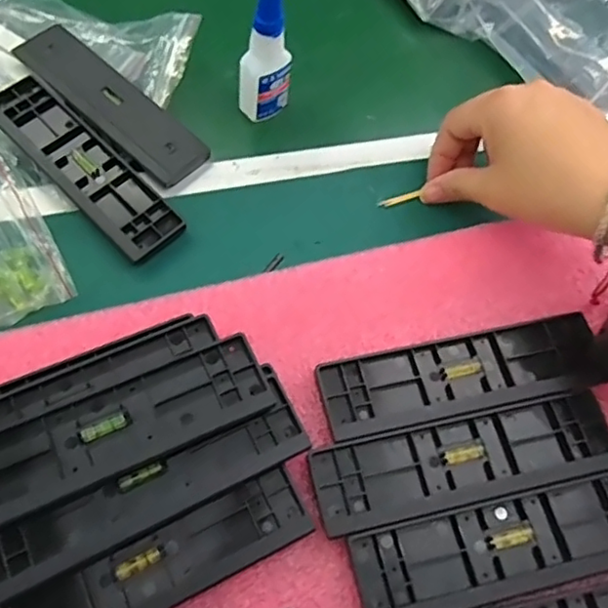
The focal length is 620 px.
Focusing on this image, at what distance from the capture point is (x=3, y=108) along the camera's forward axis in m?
0.400

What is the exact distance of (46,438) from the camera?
29.2cm

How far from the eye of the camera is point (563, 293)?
0.376m

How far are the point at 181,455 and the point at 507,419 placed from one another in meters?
0.172

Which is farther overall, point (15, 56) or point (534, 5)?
point (534, 5)

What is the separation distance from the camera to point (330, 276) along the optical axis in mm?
365

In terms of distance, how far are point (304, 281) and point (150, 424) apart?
4.72 inches

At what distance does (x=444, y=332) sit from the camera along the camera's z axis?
35.7cm

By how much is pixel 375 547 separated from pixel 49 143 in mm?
311

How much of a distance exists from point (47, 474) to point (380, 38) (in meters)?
0.429

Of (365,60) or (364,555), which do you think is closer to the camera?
(364,555)

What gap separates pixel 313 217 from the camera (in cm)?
40.5

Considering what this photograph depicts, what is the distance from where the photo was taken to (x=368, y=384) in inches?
13.31

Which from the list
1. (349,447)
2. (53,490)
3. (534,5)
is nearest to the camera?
(53,490)

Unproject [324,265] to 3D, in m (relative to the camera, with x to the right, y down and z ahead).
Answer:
(0.012, -0.023, 0.368)

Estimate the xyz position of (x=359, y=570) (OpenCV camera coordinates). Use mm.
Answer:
(26, 124, 298)

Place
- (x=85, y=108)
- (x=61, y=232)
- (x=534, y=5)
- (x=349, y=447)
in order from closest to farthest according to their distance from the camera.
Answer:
(x=349, y=447)
(x=61, y=232)
(x=85, y=108)
(x=534, y=5)

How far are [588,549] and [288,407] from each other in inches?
6.38

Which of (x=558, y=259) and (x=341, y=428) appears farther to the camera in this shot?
(x=558, y=259)

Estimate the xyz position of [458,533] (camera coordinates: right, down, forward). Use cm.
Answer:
(7.5, 11.2, 31.2)

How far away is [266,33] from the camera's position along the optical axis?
38.3 cm

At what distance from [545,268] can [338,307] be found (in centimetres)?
13.0

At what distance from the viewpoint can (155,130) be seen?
411 mm
